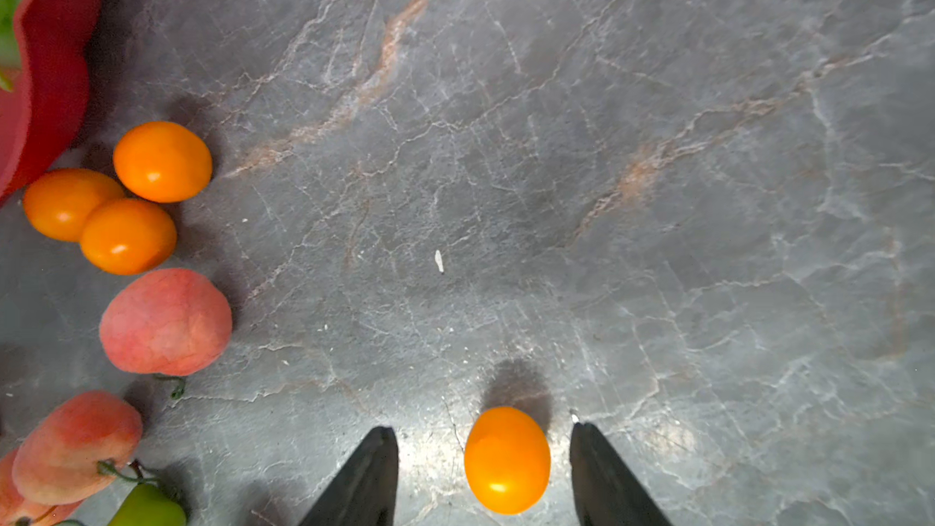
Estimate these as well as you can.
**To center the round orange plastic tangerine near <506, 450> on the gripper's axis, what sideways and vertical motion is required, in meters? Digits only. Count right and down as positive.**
[0.010, 0.034]

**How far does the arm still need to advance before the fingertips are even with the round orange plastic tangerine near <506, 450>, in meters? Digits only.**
0.021

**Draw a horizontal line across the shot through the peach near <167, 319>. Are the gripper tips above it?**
Nope.

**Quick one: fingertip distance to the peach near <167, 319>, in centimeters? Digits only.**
13.6

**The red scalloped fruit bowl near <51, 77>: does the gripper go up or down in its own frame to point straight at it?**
up

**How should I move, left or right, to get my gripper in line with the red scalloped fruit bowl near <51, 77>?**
left

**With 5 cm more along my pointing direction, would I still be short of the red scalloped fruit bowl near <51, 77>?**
Yep.

